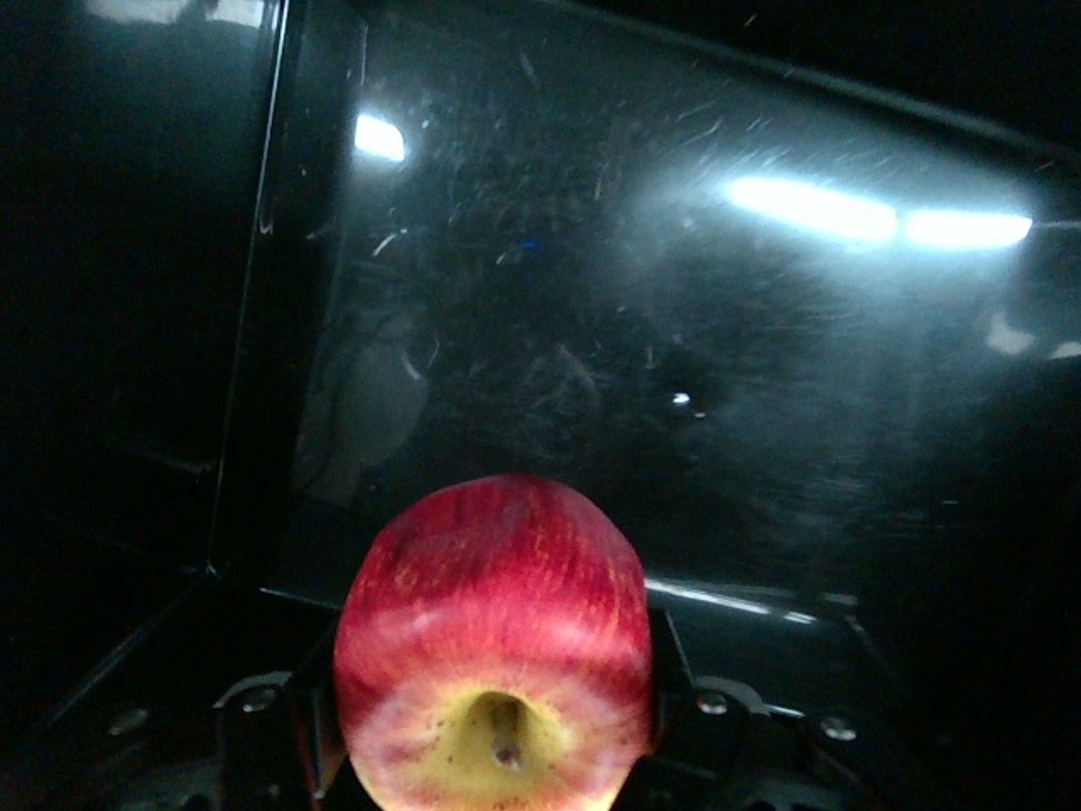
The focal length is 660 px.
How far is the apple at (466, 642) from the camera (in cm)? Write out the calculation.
Actual size ≈ 6.2 cm
Edge pixels: (335, 642), (651, 642)
Apparent size = 651 - 335 = 316 px
Distance from the camera = focal length * actual size / apparent size = 660 * 6.2 / 316 = 12.9 cm
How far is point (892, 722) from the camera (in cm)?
25.9
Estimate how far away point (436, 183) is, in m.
0.206
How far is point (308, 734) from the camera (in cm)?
12.0
